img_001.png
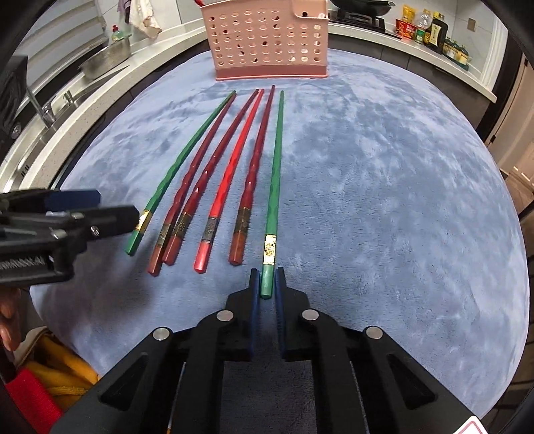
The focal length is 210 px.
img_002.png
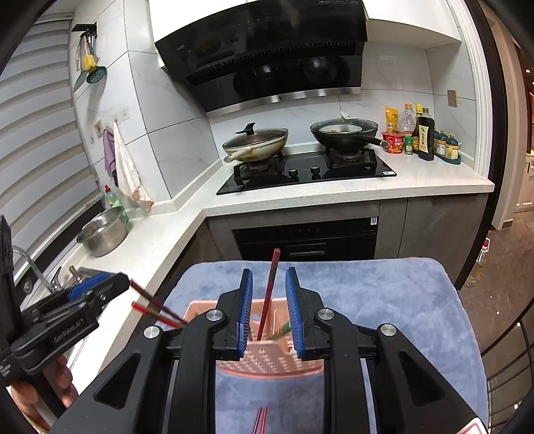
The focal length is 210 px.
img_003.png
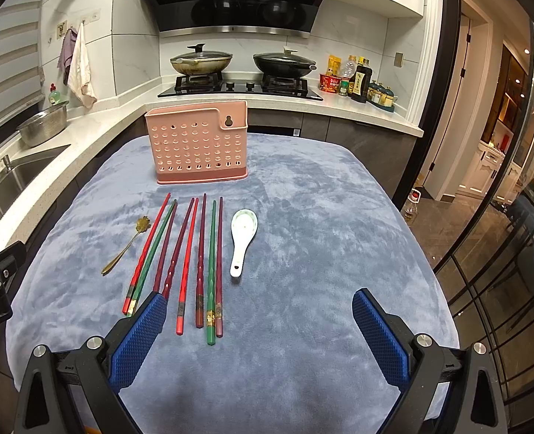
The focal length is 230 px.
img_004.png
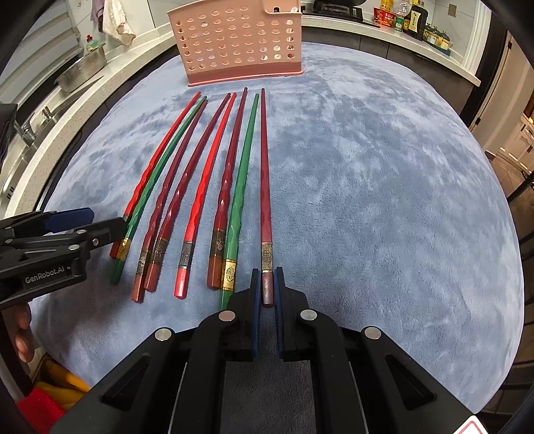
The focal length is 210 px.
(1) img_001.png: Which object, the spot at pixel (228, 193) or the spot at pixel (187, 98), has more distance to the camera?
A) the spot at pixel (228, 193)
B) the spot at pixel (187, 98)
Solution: B) the spot at pixel (187, 98)
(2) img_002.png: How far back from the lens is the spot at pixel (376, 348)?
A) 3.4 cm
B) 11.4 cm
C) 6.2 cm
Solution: C) 6.2 cm
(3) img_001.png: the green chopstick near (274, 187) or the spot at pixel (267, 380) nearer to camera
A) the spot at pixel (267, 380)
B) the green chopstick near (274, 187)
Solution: A) the spot at pixel (267, 380)
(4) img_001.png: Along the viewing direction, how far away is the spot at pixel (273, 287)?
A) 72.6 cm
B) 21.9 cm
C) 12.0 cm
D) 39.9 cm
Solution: C) 12.0 cm
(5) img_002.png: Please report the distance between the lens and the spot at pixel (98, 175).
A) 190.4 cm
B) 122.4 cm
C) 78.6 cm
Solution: C) 78.6 cm
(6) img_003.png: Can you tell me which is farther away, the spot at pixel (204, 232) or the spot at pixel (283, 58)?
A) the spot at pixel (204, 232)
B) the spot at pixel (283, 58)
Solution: B) the spot at pixel (283, 58)
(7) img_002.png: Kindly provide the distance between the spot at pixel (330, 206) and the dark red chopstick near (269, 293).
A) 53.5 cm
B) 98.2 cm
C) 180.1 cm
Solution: A) 53.5 cm
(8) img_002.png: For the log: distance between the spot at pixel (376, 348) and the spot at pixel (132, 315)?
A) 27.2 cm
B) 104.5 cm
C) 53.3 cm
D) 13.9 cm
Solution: C) 53.3 cm
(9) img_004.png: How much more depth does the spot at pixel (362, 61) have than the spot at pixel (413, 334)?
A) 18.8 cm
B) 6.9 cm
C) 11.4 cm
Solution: A) 18.8 cm
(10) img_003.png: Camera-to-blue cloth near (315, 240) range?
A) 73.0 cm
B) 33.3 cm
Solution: B) 33.3 cm
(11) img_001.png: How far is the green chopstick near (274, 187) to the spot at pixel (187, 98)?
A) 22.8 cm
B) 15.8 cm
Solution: A) 22.8 cm
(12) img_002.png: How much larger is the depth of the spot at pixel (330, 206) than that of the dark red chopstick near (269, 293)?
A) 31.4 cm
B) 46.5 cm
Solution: B) 46.5 cm
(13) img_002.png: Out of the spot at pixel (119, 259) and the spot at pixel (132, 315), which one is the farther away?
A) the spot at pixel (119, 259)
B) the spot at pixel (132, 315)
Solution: A) the spot at pixel (119, 259)
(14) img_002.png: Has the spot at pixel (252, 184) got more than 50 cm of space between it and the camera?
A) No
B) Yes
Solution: B) Yes
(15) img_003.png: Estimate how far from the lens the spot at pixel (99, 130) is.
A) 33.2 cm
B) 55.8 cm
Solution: B) 55.8 cm
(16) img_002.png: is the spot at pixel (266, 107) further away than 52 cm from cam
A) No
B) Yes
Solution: B) Yes
